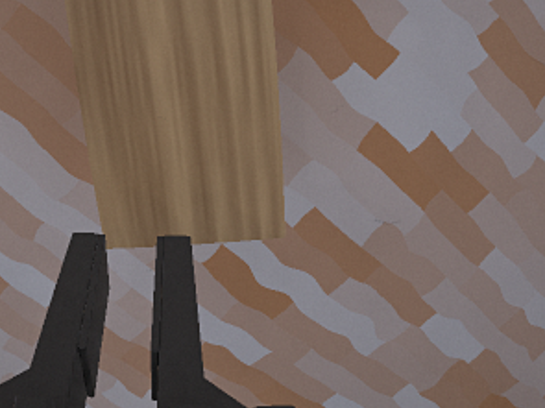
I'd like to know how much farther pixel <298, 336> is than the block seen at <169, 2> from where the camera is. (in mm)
132 mm behind.
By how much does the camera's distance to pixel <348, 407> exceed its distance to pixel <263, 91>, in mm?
Estimated 145 mm.
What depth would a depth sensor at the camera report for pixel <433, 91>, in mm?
Estimated at 216 mm.
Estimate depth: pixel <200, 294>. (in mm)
It's about 248 mm away.
